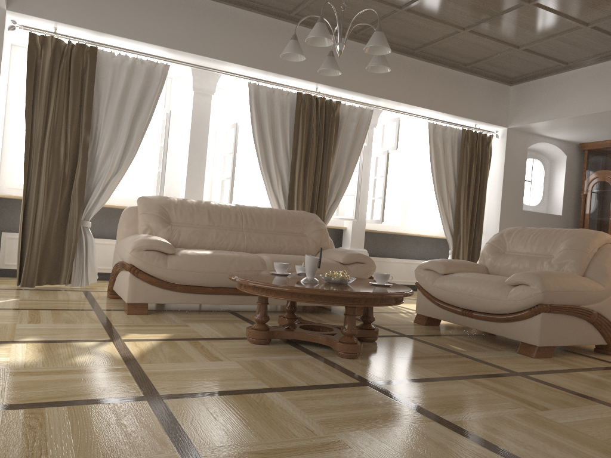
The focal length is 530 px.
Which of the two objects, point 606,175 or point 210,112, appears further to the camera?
point 606,175

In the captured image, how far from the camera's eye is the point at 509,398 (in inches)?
96.2

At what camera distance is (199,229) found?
449cm

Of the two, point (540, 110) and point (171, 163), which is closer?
point (171, 163)

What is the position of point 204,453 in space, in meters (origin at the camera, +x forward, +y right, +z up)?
(1.58, -0.30, -0.67)

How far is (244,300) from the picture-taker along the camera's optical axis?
4139 millimetres

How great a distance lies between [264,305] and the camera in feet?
10.4

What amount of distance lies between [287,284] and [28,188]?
2970mm

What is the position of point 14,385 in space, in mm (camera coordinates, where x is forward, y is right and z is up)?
(2037, -1122, -603)

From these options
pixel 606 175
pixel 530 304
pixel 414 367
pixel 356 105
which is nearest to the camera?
pixel 414 367

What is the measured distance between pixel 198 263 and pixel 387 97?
10.9ft

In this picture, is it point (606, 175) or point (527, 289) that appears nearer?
point (527, 289)

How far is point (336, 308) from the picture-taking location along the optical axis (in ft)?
16.4

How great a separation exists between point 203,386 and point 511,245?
3.11 metres

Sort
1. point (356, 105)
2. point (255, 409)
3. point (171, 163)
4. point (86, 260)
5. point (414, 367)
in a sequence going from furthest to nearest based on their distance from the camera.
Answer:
point (356, 105) > point (171, 163) > point (86, 260) > point (414, 367) > point (255, 409)

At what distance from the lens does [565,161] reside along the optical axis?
7563mm

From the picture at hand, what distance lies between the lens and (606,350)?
3780 mm

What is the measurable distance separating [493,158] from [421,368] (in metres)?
5.01

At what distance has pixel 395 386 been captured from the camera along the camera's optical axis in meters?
2.49

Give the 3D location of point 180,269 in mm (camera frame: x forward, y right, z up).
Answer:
(3850, -909, -297)

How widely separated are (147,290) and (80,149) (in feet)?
5.88

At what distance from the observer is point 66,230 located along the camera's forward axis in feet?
15.8

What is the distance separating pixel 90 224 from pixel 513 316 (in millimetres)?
3692
